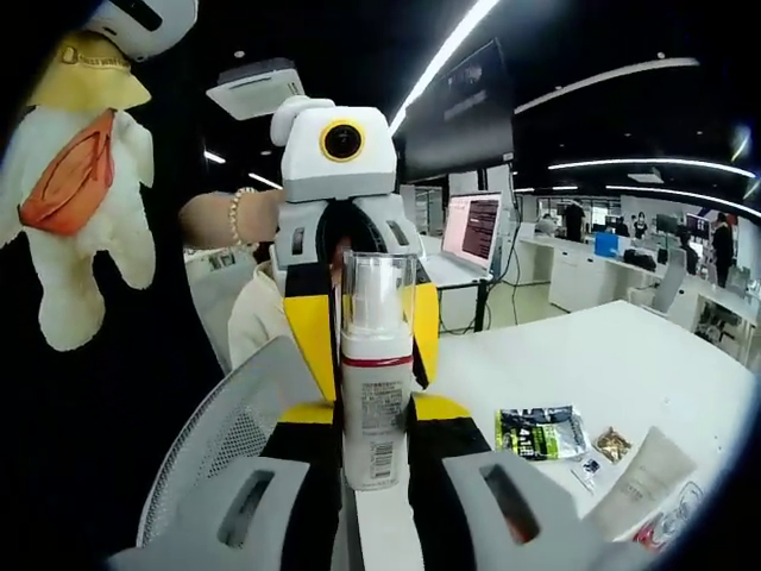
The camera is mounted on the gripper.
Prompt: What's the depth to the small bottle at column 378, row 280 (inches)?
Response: 3.5 in

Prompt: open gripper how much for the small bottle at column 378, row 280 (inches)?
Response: 1.1 in

